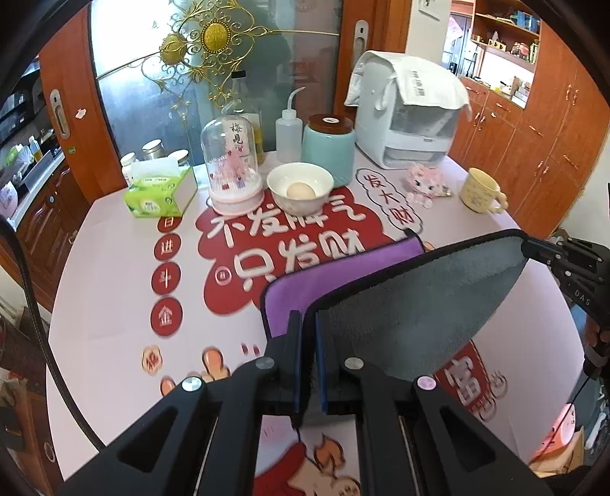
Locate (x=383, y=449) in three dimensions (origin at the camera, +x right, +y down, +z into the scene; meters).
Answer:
(0.019, 0.046, 0.040)

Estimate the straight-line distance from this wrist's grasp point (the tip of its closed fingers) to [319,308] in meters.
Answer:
0.014

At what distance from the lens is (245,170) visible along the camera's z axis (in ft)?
1.268

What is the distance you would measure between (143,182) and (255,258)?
11.38 inches

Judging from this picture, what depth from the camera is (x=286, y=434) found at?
0.211 metres

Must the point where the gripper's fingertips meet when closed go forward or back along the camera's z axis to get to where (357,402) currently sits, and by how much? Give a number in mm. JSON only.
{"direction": "back", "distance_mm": 67}

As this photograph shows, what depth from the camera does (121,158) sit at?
434 millimetres

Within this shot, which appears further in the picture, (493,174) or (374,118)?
(493,174)

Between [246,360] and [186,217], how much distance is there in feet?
0.971

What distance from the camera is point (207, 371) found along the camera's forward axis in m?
0.249

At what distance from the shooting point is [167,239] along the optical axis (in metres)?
0.376

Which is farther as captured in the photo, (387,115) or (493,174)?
(493,174)

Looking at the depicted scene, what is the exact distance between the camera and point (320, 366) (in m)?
0.079

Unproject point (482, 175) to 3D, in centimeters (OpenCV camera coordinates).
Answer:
(46.1, -21.4, 44.5)

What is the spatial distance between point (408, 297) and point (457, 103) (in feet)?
1.741

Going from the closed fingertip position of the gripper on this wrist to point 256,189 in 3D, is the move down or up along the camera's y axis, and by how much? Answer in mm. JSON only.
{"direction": "up", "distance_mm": 156}

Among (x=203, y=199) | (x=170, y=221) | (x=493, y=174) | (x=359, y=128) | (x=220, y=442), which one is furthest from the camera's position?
(x=493, y=174)

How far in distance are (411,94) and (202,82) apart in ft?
1.534

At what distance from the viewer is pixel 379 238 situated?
394 millimetres

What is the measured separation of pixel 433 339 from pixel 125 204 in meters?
0.635

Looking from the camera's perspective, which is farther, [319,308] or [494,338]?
[494,338]

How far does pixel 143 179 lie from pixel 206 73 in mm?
287

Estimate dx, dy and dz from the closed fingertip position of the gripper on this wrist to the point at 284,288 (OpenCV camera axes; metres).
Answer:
(-0.025, 0.006, 0.192)

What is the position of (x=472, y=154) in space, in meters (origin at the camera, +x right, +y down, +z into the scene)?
(1.497, -0.919, 1.527)

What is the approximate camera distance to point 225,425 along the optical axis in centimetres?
4.8

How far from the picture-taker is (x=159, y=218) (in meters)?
0.407

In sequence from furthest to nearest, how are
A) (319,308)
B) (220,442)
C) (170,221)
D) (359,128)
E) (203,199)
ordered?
1. (359,128)
2. (203,199)
3. (170,221)
4. (319,308)
5. (220,442)
